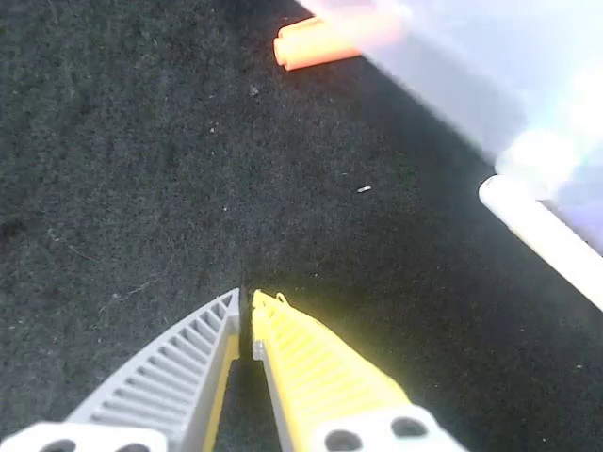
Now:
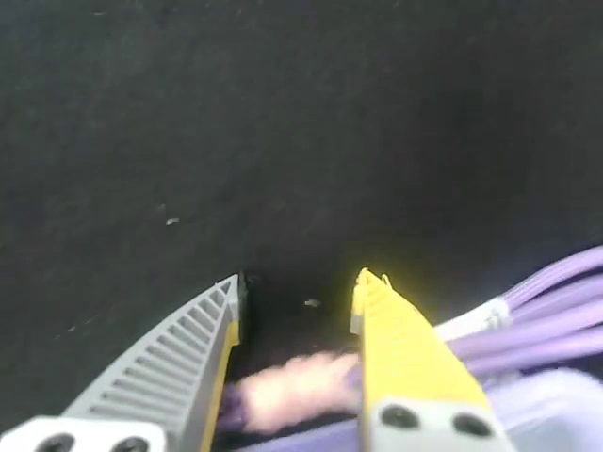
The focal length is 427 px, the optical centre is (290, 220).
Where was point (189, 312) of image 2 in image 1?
on the gripper
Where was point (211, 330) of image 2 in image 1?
on the gripper
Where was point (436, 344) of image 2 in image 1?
on the gripper
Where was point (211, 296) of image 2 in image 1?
on the gripper
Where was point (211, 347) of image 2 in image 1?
on the gripper
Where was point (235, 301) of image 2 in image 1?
on the gripper
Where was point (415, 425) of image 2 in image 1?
on the gripper
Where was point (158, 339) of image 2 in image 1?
on the gripper
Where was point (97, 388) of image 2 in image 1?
on the gripper
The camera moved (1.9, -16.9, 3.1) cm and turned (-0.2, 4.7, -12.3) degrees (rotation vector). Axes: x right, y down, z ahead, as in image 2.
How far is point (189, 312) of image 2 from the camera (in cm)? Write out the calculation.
In image 1: it moves with the camera, so can't triangulate
Depth by eye ~ 11.0 cm
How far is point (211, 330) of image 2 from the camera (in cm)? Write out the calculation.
In image 1: it moves with the camera, so can't triangulate
Depth by eye ~ 10.7 cm
